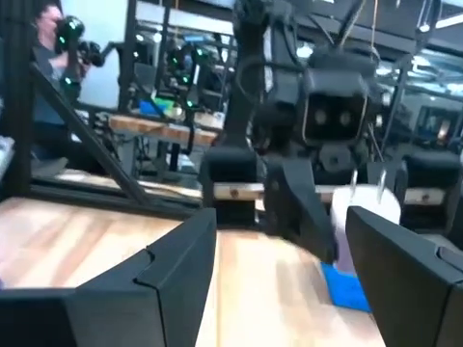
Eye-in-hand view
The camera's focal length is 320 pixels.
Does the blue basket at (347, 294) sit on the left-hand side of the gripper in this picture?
no
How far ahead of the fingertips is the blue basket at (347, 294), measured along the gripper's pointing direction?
Still 253 mm.
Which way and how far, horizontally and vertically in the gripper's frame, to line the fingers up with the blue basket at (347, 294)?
Move the gripper 113 mm to the right and 259 mm down.
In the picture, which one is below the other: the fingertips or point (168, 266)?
In the picture, point (168, 266) is below the fingertips.
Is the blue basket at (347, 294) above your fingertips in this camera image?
No.
